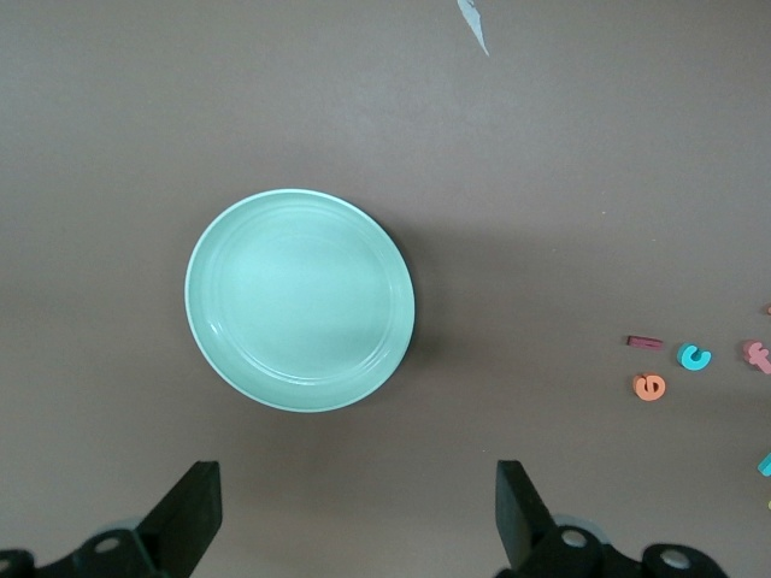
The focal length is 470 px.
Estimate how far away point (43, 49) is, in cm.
37.6
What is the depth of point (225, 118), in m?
0.382
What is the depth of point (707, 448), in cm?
43.4
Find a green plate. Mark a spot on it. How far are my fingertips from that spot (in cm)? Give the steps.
Where the fingertips would meet: at (359, 470), depth ≈ 16.4 cm
Green plate: at (301, 298), depth ≈ 41.4 cm
Forward = object depth - fingertip depth = 41.4 - 16.4 = 25.0 cm
Right of the fingertips ≈ -6.7 cm
Down from the fingertips ≈ -5.9 cm
Straight-line distance = √(forward² + right² + down²) = √(25.0² + (-6.7)² + (-5.9)²) = 26.5 cm
